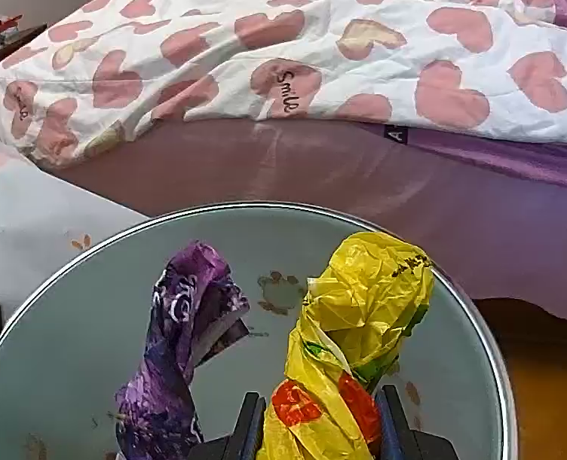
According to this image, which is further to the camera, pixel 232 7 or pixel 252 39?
pixel 232 7

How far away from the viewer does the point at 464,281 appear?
2.386 ft

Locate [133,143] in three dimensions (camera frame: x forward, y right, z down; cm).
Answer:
(73.7, -24.7, -14.7)

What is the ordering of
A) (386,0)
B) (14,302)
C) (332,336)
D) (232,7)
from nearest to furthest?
(332,336)
(14,302)
(386,0)
(232,7)

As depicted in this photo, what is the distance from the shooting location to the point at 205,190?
0.757 m

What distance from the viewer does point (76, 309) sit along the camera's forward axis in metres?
0.218

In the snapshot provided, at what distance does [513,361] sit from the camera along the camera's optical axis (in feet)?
2.608

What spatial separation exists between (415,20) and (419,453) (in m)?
0.749

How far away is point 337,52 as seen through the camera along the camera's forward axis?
2.200 ft

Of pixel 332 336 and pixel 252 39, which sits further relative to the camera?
pixel 252 39

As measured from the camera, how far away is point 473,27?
662mm

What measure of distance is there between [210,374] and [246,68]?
532mm

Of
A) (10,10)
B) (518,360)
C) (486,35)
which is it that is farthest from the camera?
(10,10)

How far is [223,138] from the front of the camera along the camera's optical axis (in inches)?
27.64

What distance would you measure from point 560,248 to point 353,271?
0.658 m

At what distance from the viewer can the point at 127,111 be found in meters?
0.728

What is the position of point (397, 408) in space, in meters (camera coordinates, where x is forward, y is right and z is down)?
(0.100, 0.026, 0.041)

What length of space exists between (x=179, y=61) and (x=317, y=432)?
72.7 cm

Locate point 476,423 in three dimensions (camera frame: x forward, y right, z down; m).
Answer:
(0.150, 0.071, 0.070)

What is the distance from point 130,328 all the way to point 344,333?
0.170m

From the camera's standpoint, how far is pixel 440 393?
19.1cm

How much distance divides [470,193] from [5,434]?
0.628 m

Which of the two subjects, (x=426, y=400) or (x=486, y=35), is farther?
(x=486, y=35)
